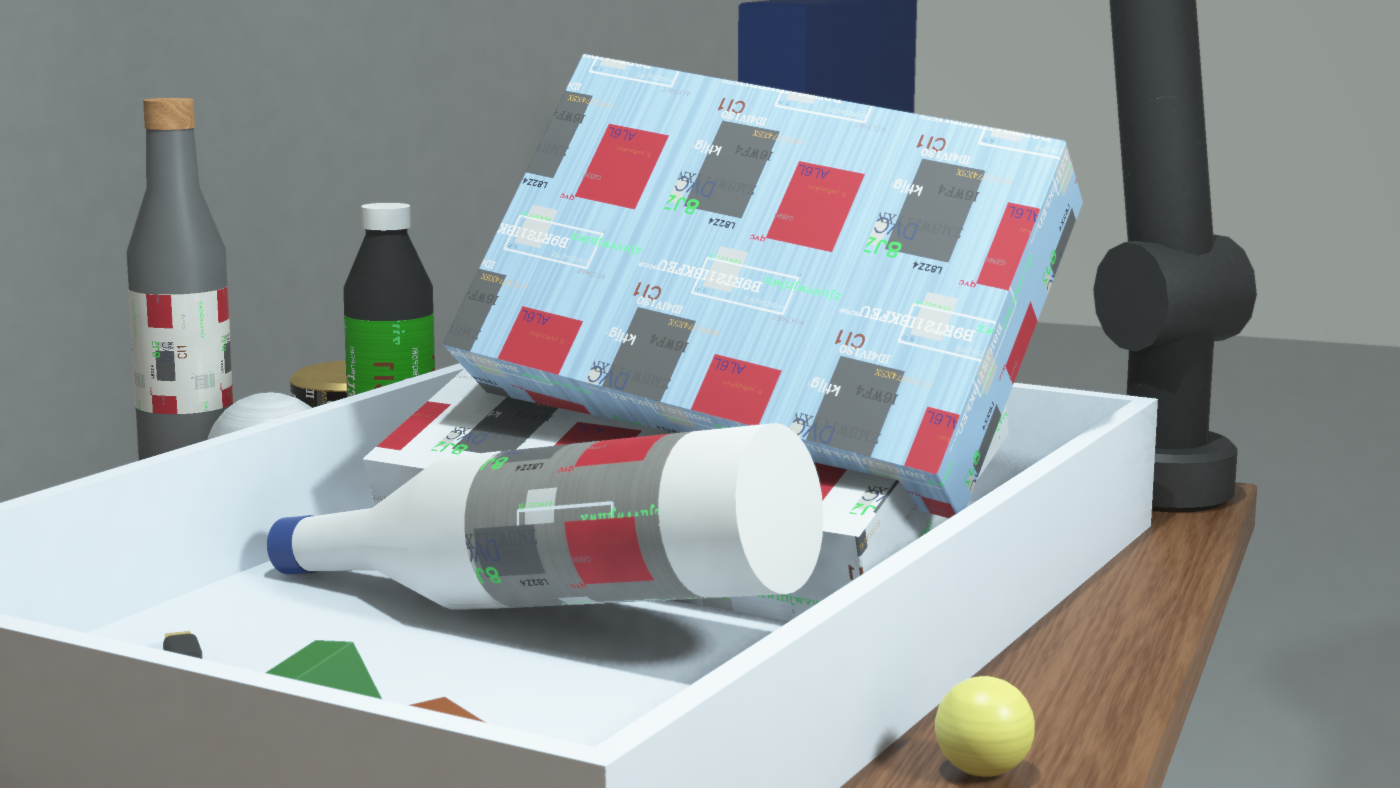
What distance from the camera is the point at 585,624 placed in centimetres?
98.9

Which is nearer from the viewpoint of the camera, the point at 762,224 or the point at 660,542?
the point at 660,542

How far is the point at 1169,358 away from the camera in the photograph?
119.1 centimetres

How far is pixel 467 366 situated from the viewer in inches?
43.09

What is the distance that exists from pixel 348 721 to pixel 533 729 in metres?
0.178

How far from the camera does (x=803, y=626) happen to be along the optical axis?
770mm

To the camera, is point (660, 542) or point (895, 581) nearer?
point (895, 581)

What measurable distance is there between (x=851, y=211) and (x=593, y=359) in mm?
152

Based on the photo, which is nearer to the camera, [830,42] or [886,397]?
[886,397]

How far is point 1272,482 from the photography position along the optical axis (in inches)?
156.49

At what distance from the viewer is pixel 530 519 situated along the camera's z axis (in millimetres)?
930

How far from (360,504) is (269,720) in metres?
0.449

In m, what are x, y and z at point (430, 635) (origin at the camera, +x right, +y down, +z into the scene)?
(-0.129, 0.116, 0.972)

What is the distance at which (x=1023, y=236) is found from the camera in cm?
99.4

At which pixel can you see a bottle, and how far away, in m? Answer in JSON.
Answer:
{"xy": [176, 292], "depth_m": 1.242}

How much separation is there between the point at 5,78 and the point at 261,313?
0.744m

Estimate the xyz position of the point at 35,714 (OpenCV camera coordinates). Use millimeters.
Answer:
(-250, 121, 765)

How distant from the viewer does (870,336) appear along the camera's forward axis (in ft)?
3.269
